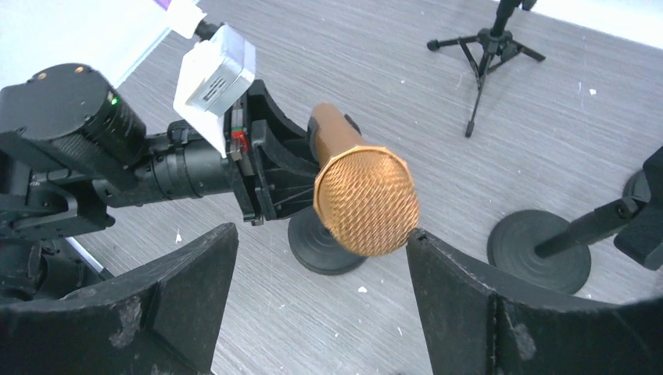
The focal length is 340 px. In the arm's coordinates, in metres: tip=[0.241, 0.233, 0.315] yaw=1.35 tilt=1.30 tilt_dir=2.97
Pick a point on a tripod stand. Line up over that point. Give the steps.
Tripod stand: at (496, 41)
Spot straight below the gripper: (367, 303)
Offset right in the picture: about 0.182 m
Offset up in the picture: about 0.298 m
Picture right, in the arm's axes = (cos(yaw), sin(yaw)) = (cos(1.35), sin(1.35)) = (0.219, 0.976)
Picture up, in the arm's axes = (-sin(yaw), cos(yaw)) = (-0.976, 0.219)
Move = offset right * picture right + offset up * picture up = 0.182 * (0.219, 0.976) + 0.298 * (-0.976, 0.219) = (-0.251, 0.243) m
New position = tip + move = (0.241, 0.233) + (-0.251, 0.243) = (-0.010, 0.476) m
Length of the move = sqrt((-0.251)^2 + 0.243^2) = 0.349 m
Lined up to begin with (within 0.02 m)? 0.349 >= 0.02, so no
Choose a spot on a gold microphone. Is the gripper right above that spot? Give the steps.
Gold microphone: at (364, 193)
Spot straight below the gripper: (367, 303)
Offset right in the picture: about 0.020 m
Offset up in the picture: about 0.014 m
Picture right, in the arm's axes = (cos(yaw), sin(yaw)) = (cos(1.35), sin(1.35)) = (0.219, 0.976)
Picture up, in the arm's axes = (-sin(yaw), cos(yaw)) = (-0.976, 0.219)
Move = offset right * picture right + offset up * picture up = 0.020 * (0.219, 0.976) + 0.014 * (-0.976, 0.219) = (-0.009, 0.023) m
New position = tip + move = (0.241, 0.233) + (-0.009, 0.023) = (0.232, 0.256) m
Length of the move = sqrt((-0.009)^2 + 0.023^2) = 0.025 m
Lined up (within 0.02 m)? 0.025 >= 0.02, so no
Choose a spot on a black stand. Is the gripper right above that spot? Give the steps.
Black stand: at (318, 251)
Spot straight below the gripper: (367, 303)
Offset right in the picture: about -0.058 m
Offset up in the picture: about 0.062 m
Picture right, in the arm's axes = (cos(yaw), sin(yaw)) = (cos(1.35), sin(1.35)) = (0.219, 0.976)
Picture up, in the arm's axes = (-sin(yaw), cos(yaw)) = (-0.976, 0.219)
Move = offset right * picture right + offset up * picture up = -0.058 * (0.219, 0.976) + 0.062 * (-0.976, 0.219) = (-0.073, -0.043) m
New position = tip + move = (0.241, 0.233) + (-0.073, -0.043) = (0.168, 0.190) m
Length of the move = sqrt((-0.073)^2 + (-0.043)^2) = 0.085 m
Lined up (within 0.02 m)? 0.085 >= 0.02, so no
